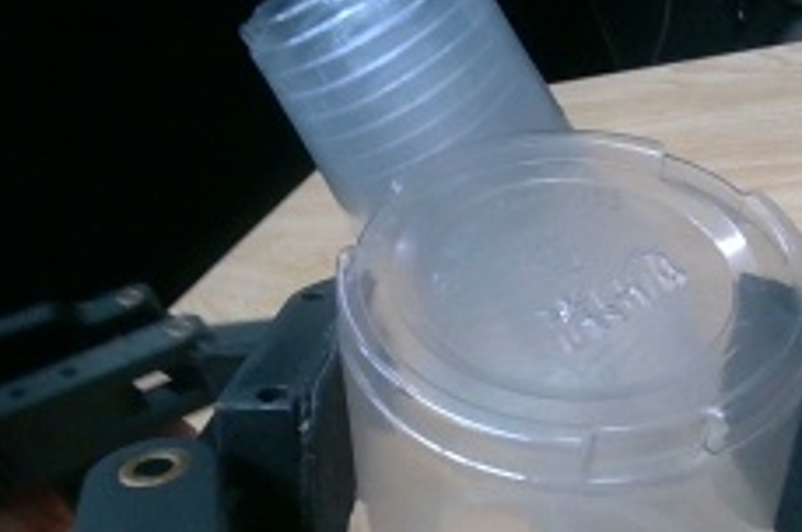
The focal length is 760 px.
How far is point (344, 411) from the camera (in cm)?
8.3
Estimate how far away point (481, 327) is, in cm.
7.6
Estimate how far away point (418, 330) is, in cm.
7.5
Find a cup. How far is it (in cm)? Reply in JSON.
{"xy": [583, 309], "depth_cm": 7.8}
